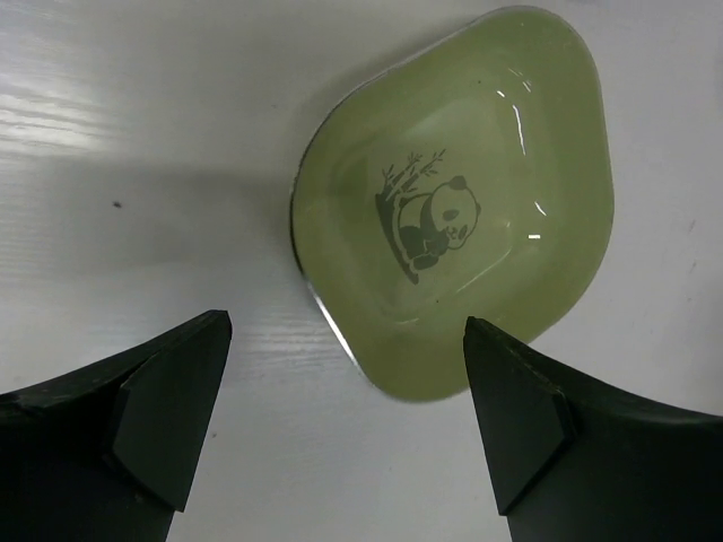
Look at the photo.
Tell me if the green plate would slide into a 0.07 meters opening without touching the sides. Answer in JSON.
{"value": false}
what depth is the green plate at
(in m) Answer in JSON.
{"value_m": 0.209}
